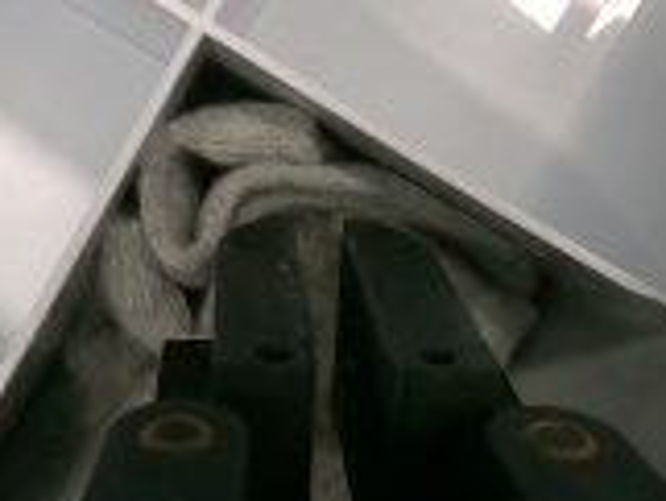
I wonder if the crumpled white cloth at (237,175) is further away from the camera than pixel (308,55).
No
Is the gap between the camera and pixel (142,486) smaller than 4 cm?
No
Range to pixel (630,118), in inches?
Close to 5.4 in.
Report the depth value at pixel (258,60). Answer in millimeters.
The depth is 82 mm.
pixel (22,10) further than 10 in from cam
No
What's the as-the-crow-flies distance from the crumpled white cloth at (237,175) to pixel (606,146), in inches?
That's roughly 2.6 in.
